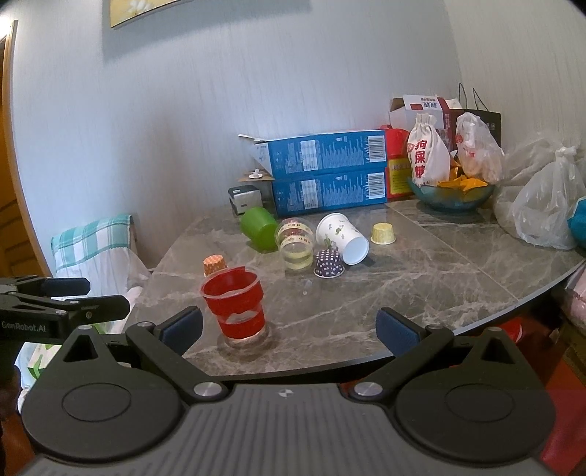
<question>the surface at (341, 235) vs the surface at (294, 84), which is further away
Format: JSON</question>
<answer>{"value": "surface at (294, 84)"}</answer>
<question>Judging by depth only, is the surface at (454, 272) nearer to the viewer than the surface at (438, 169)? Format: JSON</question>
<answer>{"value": true}</answer>
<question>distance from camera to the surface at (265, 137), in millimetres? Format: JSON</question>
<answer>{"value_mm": 868}</answer>
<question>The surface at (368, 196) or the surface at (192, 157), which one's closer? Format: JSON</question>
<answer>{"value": "surface at (368, 196)"}</answer>
